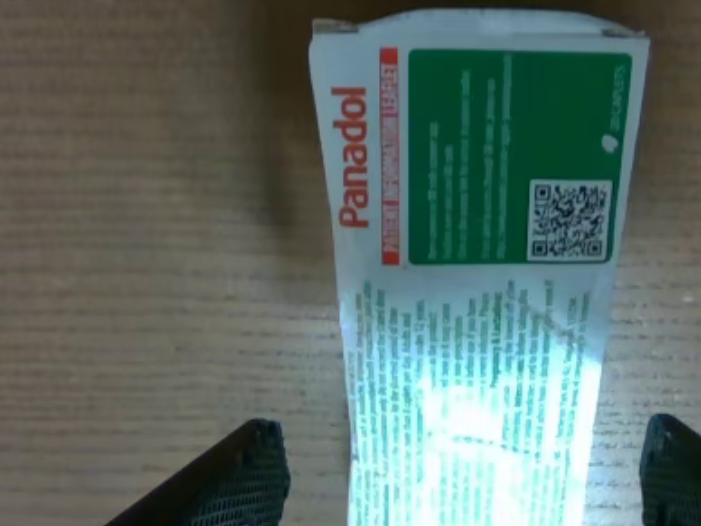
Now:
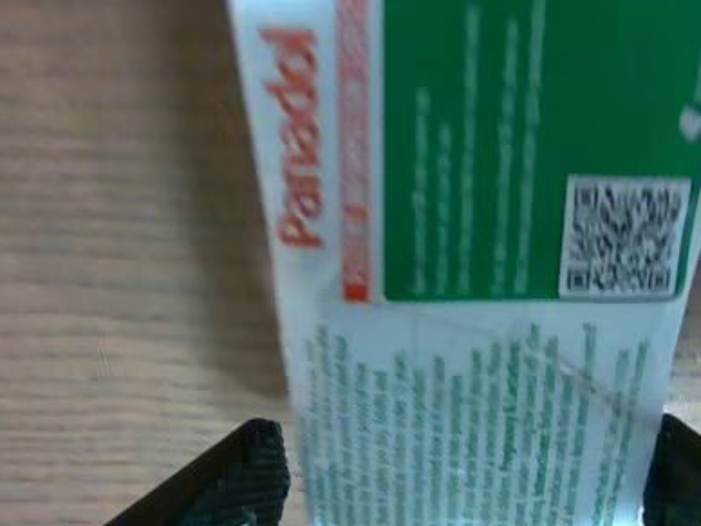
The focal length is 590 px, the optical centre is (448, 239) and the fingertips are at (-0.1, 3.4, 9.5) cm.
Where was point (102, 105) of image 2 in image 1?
[198, 138]
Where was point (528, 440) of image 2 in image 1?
[509, 364]
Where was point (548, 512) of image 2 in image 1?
[525, 420]
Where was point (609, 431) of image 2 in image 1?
[566, 358]
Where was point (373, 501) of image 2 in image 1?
[400, 412]
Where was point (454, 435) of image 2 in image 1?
[457, 360]
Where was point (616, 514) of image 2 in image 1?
[575, 425]
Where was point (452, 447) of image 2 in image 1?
[456, 369]
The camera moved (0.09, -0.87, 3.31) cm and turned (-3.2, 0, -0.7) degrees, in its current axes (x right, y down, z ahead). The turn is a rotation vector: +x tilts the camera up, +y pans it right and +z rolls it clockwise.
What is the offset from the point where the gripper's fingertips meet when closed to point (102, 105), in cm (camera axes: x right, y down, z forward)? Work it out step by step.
In image 1: (198, 138)
Lens distortion: small
Corrected for the turn = (198, 138) rotated by (3.2, 0, 0.7) degrees = (197, 101)
Parallax in x = 197 - 102 = 95 px
Pixels from centre = 197 - 448 = -251 px
Depth = (focal length * move right - pixels from centre * move ahead) / parallax = (590 * 0.09 - (-251) * 3.31) / 95 = (53.1 - (-830.81)) / 95 = 883.91 / 95 = 9.3 cm
Right of the camera = (x - centre x) * depth / focal length = (102 - 448) * 9.3 / 590 = -5.5 cm
Down from the camera = (y - centre y) * depth / focal length = (105 - 239) * 9.3 / 590 = -2.1 cm
Offset = (right, down, depth) - fingertips = (-5.5, -2.1, 9.3) - (-0.1, 3.4, 9.5) = (-5.4, -5.5, -0.2) cm
Between the fingers? no
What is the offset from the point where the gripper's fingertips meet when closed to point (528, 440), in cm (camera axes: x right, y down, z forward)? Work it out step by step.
In image 1: (509, 364)
Lens distortion: small
Corrected for the turn = (509, 364) rotated by (3.2, 0, 0.7) degrees = (507, 331)
Parallax in y = 331 - 440 = -109 px
Pixels from centre = 331 - 239 = 92 px
Depth = (focal length * move down - pixels from centre * move ahead) / parallax = (590 * (-0.87) - 92 * 3.31) / (-109) = (-513.3 - 304.52) / (-109) = -817.82 / (-109) = 7.5 cm
Right of the camera = (x - centre x) * depth / focal length = (528 - 448) * 7.5 / 590 = 1.0 cm
Down from the camera = (y - centre y) * depth / focal length = (440 - 239) * 7.5 / 590 = 2.6 cm
Offset = (right, down, depth) - fingertips = (1.0, 2.6, 7.5) - (-0.1, 3.4, 9.5) = (1.1, -0.8, -2.0) cm
Between the fingers? maybe
